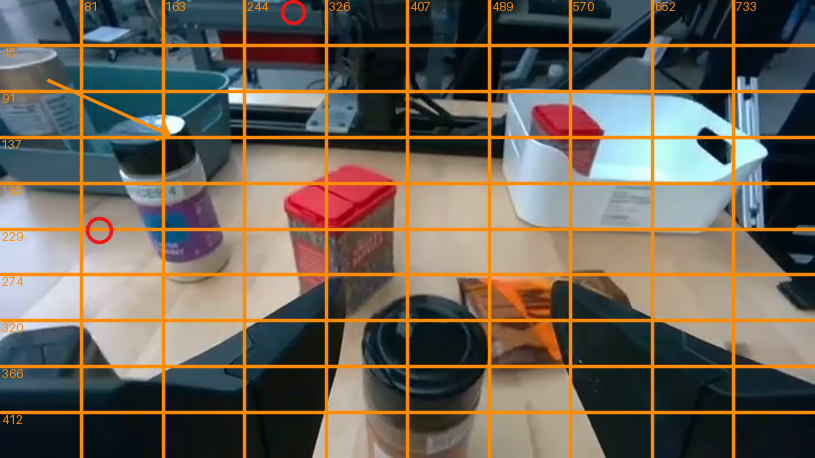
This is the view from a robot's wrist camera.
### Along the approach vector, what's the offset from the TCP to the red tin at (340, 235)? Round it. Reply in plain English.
The along-axis distance from the fingertips to the red tin at (340, 235) works out to 5 in.

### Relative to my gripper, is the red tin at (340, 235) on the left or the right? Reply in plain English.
To reach the red tin at (340, 235), the hand has to go left.

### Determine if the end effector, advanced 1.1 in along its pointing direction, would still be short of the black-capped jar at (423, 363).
no

